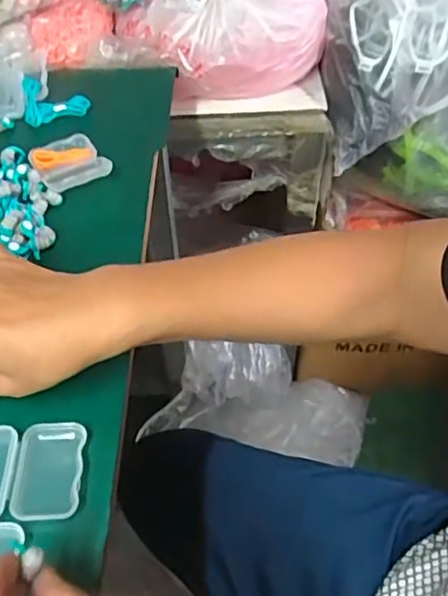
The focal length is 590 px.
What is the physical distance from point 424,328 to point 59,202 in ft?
0.96

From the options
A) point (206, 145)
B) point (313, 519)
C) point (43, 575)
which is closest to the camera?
point (43, 575)

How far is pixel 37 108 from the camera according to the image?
555mm

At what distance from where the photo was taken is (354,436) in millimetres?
1136

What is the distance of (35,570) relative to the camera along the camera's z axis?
0.25m

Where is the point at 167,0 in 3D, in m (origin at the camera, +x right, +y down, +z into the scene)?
(-0.063, -0.331, 0.649)

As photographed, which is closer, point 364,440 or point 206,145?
point 206,145

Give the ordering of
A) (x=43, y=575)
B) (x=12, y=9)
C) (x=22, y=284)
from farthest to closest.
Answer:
(x=12, y=9) > (x=22, y=284) > (x=43, y=575)

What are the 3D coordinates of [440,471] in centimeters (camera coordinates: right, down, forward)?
(38.7, 31.3, 109.0)

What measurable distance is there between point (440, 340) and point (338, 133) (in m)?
0.41

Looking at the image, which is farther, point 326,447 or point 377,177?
point 326,447

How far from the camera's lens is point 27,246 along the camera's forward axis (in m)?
0.43

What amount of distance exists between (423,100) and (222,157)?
0.26 m

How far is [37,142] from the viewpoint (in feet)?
1.80

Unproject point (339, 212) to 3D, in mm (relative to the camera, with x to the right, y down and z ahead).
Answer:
(175, -130, 907)

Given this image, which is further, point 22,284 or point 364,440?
point 364,440

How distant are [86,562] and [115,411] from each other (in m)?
0.08

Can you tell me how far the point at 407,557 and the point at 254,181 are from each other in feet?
1.68

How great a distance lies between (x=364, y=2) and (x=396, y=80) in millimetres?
100

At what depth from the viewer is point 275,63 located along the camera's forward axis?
662 millimetres

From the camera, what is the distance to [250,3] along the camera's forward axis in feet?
2.09

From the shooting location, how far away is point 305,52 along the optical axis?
68.2 cm

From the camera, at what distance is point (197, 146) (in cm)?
73.2
